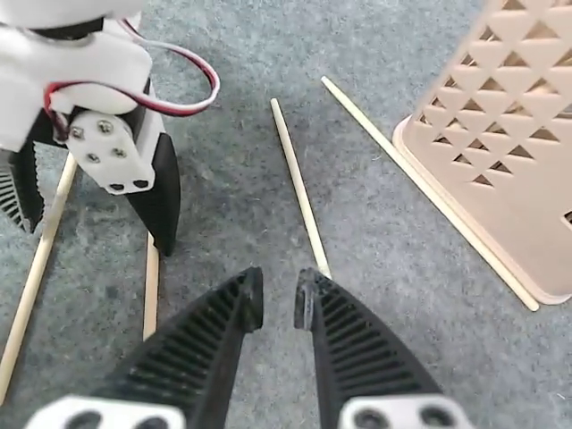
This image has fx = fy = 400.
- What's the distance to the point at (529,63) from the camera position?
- 0.163 m
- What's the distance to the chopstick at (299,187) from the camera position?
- 0.239 m
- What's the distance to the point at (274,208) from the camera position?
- 0.234 m
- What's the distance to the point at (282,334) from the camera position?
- 0.209 m
